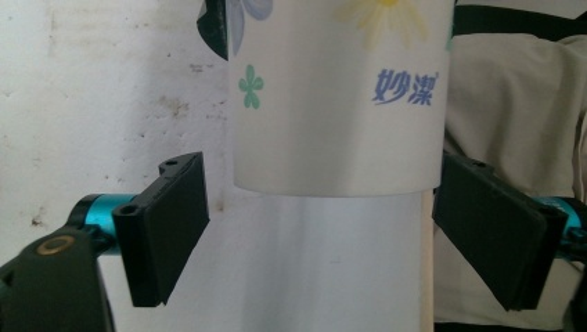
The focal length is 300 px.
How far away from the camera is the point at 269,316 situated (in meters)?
0.20

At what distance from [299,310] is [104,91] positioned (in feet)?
0.66

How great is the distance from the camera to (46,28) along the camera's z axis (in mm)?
205

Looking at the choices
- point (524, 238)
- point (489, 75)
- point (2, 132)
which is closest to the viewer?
point (524, 238)

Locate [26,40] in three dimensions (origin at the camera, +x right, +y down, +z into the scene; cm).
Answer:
(-18.2, -8.5, 20.3)

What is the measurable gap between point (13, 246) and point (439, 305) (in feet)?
1.30

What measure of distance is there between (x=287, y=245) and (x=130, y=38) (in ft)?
0.59

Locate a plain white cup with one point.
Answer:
(335, 119)

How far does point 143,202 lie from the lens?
0.07 meters

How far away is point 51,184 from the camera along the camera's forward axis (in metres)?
0.20

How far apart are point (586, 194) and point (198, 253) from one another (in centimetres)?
41.2

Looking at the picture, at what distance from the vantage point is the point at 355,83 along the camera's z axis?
0.07 m

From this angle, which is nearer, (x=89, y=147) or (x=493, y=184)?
(x=493, y=184)

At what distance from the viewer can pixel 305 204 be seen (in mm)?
209

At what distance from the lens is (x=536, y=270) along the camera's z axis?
0.228 ft

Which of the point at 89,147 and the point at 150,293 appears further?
the point at 89,147

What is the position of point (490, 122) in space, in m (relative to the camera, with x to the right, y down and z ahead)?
(0.230, -0.051, 0.349)

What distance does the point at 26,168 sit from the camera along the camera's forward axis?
19.7 centimetres
